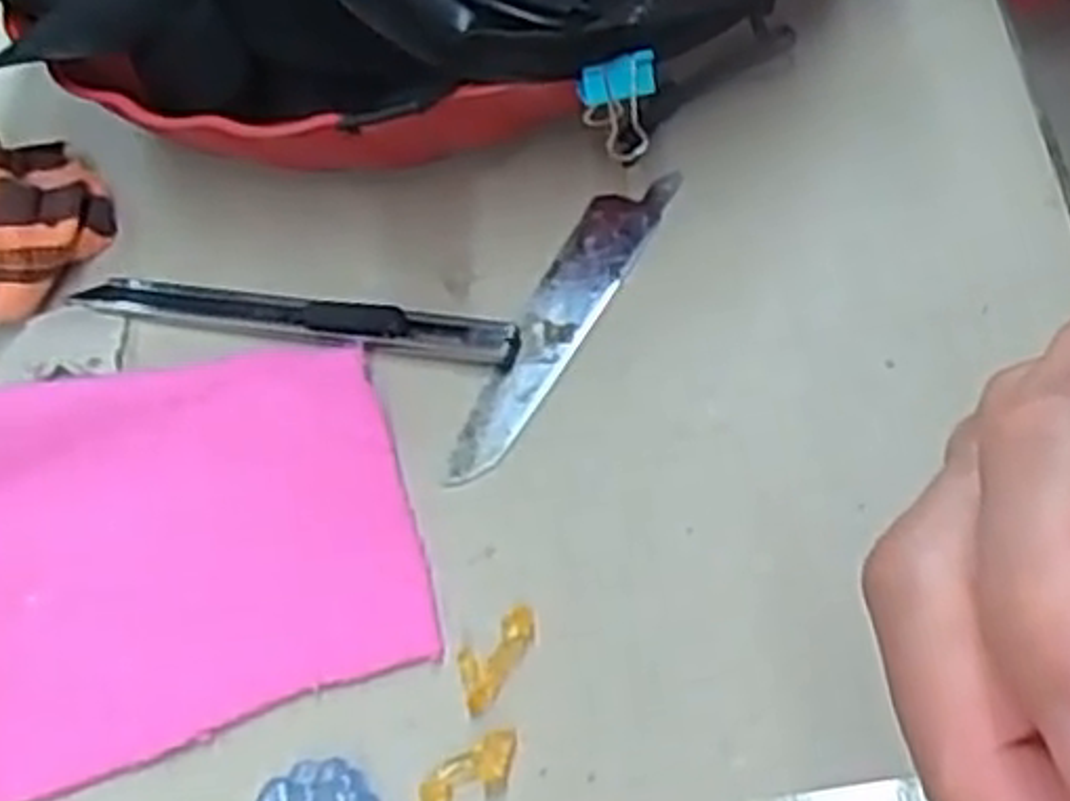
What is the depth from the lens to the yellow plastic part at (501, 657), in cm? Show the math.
Edges: (533, 610), (466, 709)
Physical span parallel to the image plane: about 2.7 cm
Span in the image = sqrt((533 - 466)^2 + (709 - 610)^2) = 120 px
Focal length: about 1330 px
Depth = focal length * physical span / span in the image = 1330 * 2.7 / 120 = 29.9 cm
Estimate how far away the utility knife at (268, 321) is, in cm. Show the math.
Edges: (80, 289), (518, 350)
Physical span parallel to the image plane: about 12.0 cm
Span in the image = sqrt((518 - 80)^2 + (350 - 289)^2) = 442 px
Depth = focal length * physical span / span in the image = 1330 * 12.0 / 442 = 36.1 cm
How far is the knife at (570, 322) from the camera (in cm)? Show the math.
Edges: (660, 178), (462, 485)
Physical span parallel to the image plane: about 9.8 cm
Span in the image = sqrt((660 - 462)^2 + (485 - 178)^2) = 365 px
Depth = focal length * physical span / span in the image = 1330 * 9.8 / 365 = 35.7 cm
